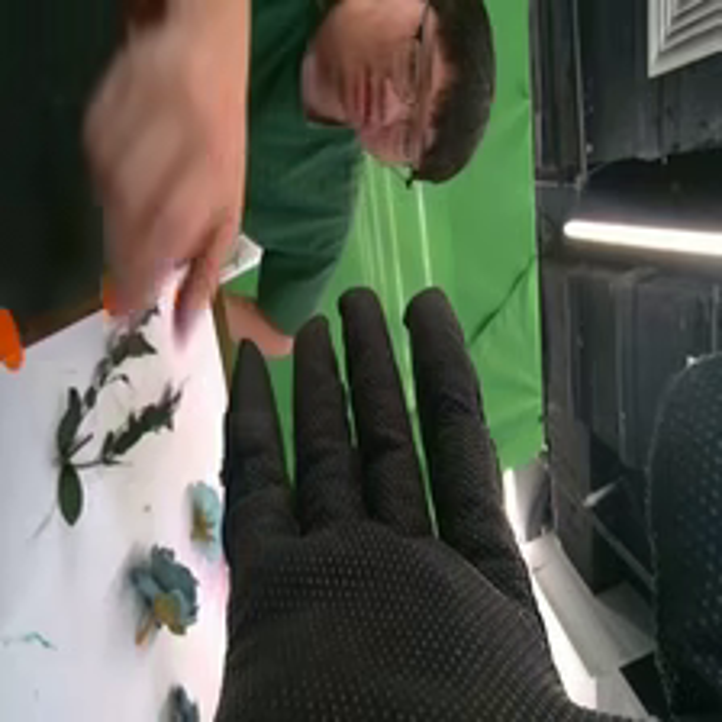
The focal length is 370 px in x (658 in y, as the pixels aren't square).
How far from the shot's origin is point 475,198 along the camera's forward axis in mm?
1428

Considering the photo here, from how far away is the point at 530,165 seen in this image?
4.778 feet

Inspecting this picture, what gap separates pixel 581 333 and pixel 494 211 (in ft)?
5.798

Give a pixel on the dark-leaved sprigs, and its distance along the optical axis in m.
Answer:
(146, 423), 0.256 m

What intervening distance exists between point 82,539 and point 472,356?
56.92 inches

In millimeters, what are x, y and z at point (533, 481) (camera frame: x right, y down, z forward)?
(1855, 763, 3988)

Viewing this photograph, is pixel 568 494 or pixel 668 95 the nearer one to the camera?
pixel 668 95

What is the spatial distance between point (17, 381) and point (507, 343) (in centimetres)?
156.6

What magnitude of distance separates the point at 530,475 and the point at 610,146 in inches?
88.06

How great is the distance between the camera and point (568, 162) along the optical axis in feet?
8.888

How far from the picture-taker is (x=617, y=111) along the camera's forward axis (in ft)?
7.346

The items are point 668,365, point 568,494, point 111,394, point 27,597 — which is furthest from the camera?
point 568,494

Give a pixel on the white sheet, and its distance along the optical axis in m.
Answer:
[46,565], 0.165 m

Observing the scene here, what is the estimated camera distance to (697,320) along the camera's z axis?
190.2 centimetres

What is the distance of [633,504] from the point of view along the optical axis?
278.8 centimetres

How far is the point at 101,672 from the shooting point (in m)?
0.188

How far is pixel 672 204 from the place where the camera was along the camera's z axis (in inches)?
80.88

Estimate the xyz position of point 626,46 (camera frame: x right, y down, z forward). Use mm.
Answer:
(1552, -1039, 2135)

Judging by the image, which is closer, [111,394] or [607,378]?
[111,394]
